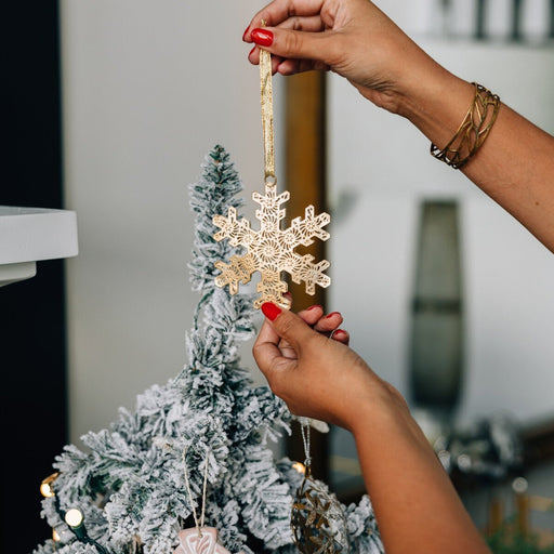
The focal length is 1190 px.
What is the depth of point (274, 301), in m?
0.908
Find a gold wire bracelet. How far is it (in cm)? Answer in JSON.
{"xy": [470, 129], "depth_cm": 95.6}
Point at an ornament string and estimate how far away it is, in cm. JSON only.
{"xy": [266, 110], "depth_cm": 91.0}
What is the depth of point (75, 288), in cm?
126.9
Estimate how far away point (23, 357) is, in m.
1.151
